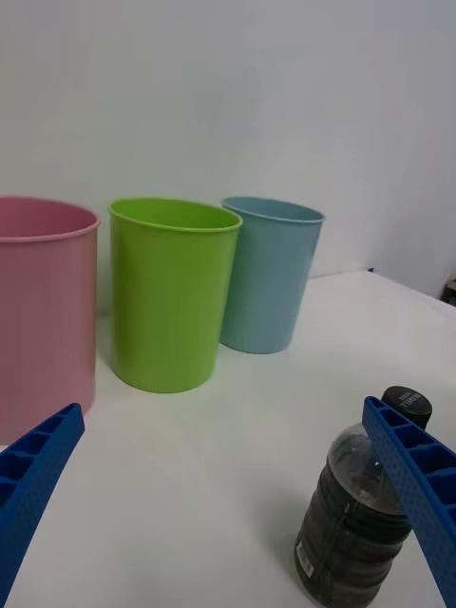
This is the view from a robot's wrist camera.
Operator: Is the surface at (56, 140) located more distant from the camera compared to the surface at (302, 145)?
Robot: no
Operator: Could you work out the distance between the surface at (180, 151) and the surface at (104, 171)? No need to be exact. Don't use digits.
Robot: one hundred thirty millimetres
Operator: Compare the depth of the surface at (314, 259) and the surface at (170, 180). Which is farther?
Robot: the surface at (314, 259)
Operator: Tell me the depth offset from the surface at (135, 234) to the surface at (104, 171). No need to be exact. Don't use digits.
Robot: one hundred fifty-one millimetres
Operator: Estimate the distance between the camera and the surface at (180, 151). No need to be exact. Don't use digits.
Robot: six hundred one millimetres
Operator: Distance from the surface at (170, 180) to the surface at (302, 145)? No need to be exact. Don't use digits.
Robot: two hundred ninety-eight millimetres
